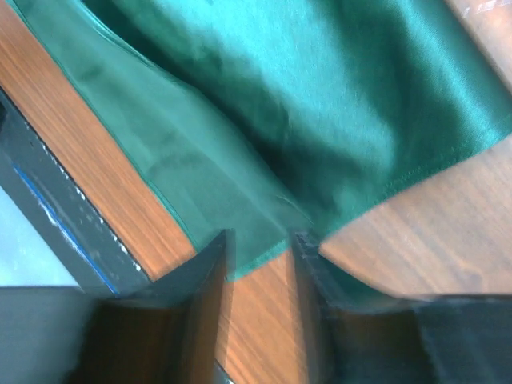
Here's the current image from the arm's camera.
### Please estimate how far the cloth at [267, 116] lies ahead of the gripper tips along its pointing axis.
9.0 cm from the fingertips.

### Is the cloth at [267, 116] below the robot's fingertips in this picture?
No.

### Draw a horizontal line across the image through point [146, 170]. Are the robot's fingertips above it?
No.

